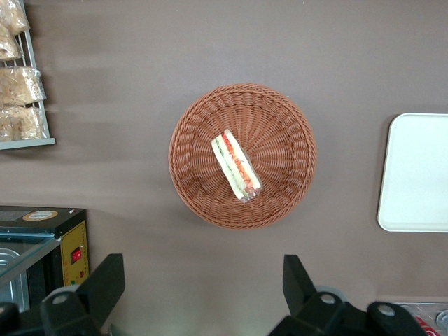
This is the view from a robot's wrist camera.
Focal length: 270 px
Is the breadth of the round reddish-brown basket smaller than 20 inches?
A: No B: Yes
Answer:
B
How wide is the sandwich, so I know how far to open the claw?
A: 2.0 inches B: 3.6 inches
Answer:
A
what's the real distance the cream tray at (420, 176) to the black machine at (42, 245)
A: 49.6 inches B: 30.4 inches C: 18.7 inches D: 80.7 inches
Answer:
B
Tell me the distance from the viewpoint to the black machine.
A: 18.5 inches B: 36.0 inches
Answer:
A
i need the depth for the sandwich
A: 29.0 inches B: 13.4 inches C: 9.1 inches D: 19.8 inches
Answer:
D
